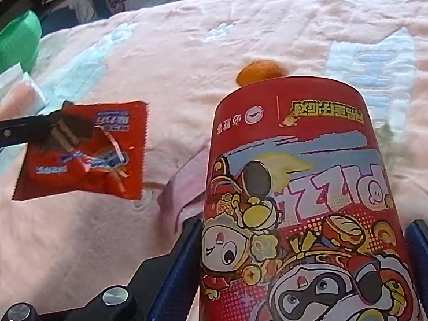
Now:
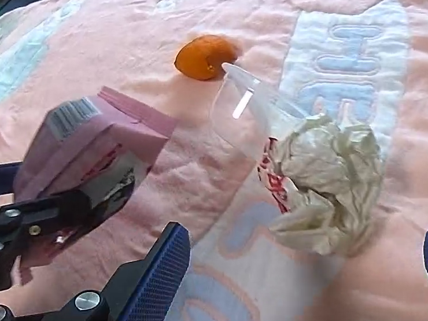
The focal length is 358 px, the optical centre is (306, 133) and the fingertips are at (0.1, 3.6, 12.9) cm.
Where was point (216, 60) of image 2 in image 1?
[270, 79]
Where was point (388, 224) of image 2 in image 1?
[400, 186]
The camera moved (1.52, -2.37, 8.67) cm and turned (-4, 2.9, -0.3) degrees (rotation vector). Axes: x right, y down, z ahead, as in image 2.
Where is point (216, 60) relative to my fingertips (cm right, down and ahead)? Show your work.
Same point in image 1: (270, 79)
Lens distortion: too large to triangulate
Depth ≈ 26.0 cm
Right of the camera ≈ -6.8 cm
Down from the camera ≈ -5.5 cm
From the fingertips = (right, down, depth) - fingertips = (-6.8, -5.5, 26.0) - (0.1, 3.6, 12.9) = (-6.9, -9.1, 13.1) cm
Is that point where the fingertips would close? no
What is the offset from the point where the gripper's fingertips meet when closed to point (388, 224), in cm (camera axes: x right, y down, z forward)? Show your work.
Same point in image 1: (400, 186)
Lens distortion: small
With the camera's turn undone = (400, 186) rotated by (4, -2.9, 0.3) degrees = (380, 161)
Shift in y = 161 - 224 = -63 px
Pixels from centre = 161 - 133 = 28 px
Depth = (focal length · move down - pixels from centre · move ahead) / shift = (358 · (-2.37) - 28 · 8.67) / (-63) = (-848.46 - 242.76) / (-63) = -1091.22 / (-63) = 17.3 cm
Right of the camera ≈ 4.1 cm
Down from the camera ≈ 4.6 cm
From the fingertips = (right, down, depth) - fingertips = (4.1, 4.6, 17.3) - (0.1, 3.6, 12.9) = (4.0, 1.0, 4.4) cm
Is that point where the fingertips would close? no
